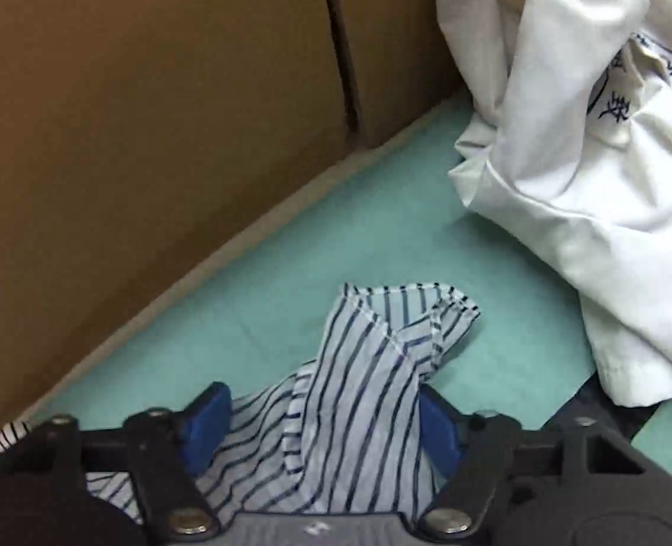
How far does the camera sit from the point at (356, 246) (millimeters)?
~196 millimeters
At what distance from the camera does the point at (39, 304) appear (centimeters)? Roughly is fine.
~16 centimeters
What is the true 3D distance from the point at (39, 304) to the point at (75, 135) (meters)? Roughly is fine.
~0.08 meters
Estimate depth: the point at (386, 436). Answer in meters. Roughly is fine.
~0.15 meters
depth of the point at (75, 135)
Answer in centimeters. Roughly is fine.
~13 centimeters
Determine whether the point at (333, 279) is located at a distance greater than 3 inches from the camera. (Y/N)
Y
